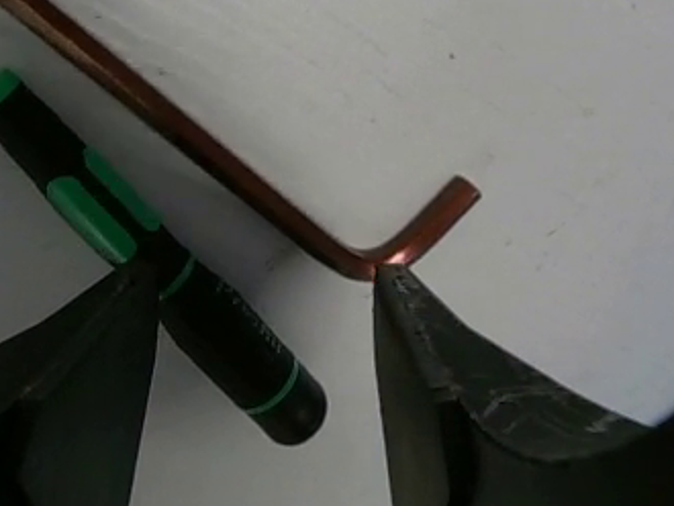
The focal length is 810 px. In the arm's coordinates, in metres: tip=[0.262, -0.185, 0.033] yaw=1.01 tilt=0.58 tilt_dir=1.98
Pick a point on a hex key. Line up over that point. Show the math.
Hex key: pixel (90, 52)
Where the gripper would land: (232, 233)
Offset right in the picture ≈ -0.025 m
Offset up in the picture ≈ 0.041 m
Picture right, in the arm's axes = (cos(yaw), sin(yaw)) = (cos(1.01), sin(1.01)) = (0.532, 0.847)
Picture up, in the arm's axes = (-sin(yaw), cos(yaw)) = (-0.847, 0.532)
Move = offset right × picture right + offset up × picture up = -0.025 × (0.532, 0.847) + 0.041 × (-0.847, 0.532) = (-0.048, 0.001) m
Target = tip + move = (0.262, -0.185) + (-0.048, 0.001) = (0.214, -0.184) m
Length of the move = √((-0.048)² + 0.001²) = 0.048 m
Lined up before the move (within 0.02 m)? 0.048 ≥ 0.02, so no
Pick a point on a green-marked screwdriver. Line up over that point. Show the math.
Green-marked screwdriver: pixel (90, 203)
Where the gripper would land: (232, 233)
Offset right in the picture ≈ -0.028 m
Offset up in the picture ≈ 0.017 m
Picture right, in the arm's axes = (cos(yaw), sin(yaw)) = (cos(1.01), sin(1.01)) = (0.532, 0.847)
Picture up, in the arm's axes = (-sin(yaw), cos(yaw)) = (-0.847, 0.532)
Move = offset right × picture right + offset up × picture up = -0.028 × (0.532, 0.847) + 0.017 × (-0.847, 0.532) = (-0.029, -0.015) m
Target = tip + move = (0.262, -0.185) + (-0.029, -0.015) = (0.233, -0.200) m
Length of the move = √((-0.029)² + (-0.015)²) = 0.033 m
Lined up before the move (within 0.02 m)? 0.033 ≥ 0.02, so no
